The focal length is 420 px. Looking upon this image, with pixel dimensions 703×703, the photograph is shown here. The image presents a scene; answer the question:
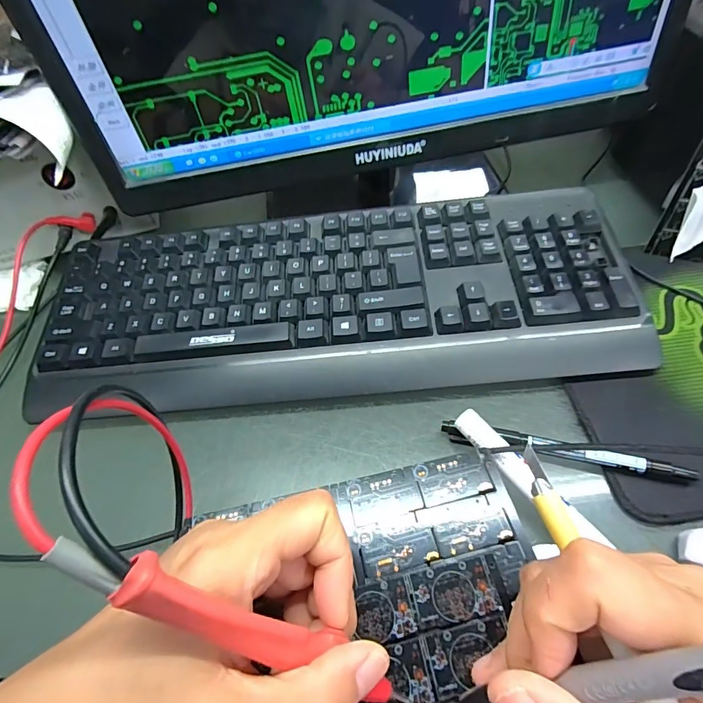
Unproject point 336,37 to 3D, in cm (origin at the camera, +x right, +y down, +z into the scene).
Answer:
(-1.0, -21.1, 28.0)

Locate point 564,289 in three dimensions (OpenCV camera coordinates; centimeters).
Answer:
(14.9, -4.3, 28.8)

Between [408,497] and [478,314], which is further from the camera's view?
[478,314]

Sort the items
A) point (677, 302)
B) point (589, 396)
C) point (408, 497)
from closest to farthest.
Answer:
point (408, 497) < point (589, 396) < point (677, 302)

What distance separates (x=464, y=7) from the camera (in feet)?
0.896

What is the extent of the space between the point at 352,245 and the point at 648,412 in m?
0.235

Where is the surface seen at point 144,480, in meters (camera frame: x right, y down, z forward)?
(-0.150, 0.094, 0.306)

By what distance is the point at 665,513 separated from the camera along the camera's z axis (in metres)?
0.229

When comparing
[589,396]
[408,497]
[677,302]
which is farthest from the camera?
[677,302]

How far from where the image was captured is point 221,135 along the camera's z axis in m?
0.315

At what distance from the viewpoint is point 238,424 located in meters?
0.294

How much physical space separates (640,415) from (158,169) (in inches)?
15.25

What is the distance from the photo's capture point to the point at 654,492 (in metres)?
0.235

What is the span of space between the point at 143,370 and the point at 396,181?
287mm

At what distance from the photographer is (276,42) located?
0.911 feet

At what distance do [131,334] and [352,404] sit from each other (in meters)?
0.171

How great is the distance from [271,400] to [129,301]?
5.47 inches

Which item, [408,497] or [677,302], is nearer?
[408,497]

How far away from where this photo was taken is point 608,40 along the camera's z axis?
298 mm

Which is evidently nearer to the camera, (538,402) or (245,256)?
(538,402)

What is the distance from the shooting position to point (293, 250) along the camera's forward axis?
0.331 metres

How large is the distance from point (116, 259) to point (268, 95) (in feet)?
0.583

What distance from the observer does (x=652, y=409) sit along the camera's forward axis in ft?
0.878
